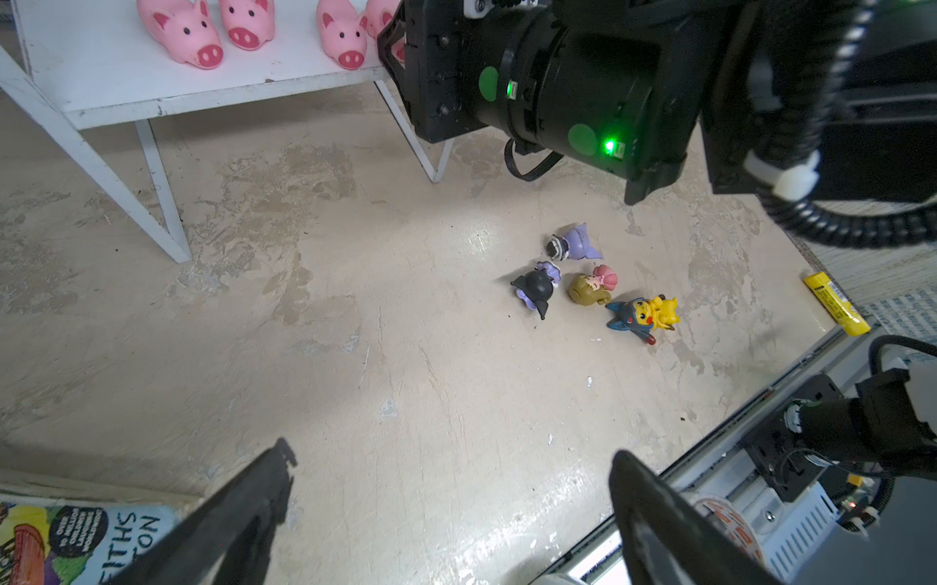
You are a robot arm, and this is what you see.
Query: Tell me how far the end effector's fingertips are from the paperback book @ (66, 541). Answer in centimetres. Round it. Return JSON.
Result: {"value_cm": 29}
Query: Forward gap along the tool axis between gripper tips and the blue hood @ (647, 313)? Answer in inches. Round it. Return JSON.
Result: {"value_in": 10}
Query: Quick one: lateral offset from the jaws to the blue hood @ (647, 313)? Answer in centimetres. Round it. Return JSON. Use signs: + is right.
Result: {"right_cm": 24}
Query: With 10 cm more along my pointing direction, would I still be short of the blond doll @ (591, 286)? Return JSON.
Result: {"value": true}
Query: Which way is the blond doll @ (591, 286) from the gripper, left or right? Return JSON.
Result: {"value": "right"}
